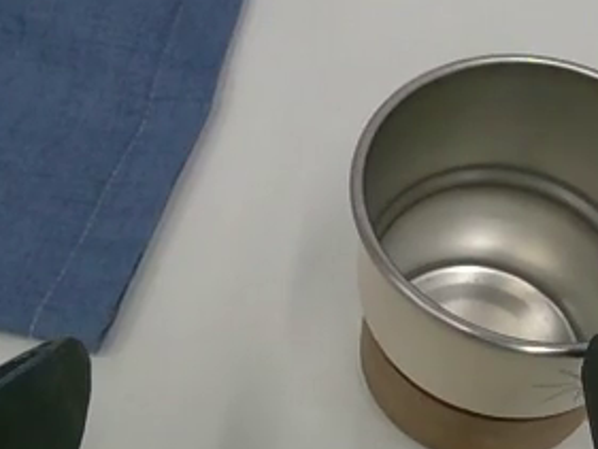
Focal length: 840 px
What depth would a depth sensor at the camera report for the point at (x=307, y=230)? The depth is 26.4 centimetres.
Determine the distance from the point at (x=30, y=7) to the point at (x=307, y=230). I get 13.6 centimetres.
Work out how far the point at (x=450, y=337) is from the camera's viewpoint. It's roughly 16.2 centimetres from the lens.
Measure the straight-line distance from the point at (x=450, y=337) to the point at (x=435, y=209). About 7.6 centimetres, straight-line.
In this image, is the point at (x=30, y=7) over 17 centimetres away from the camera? Yes.
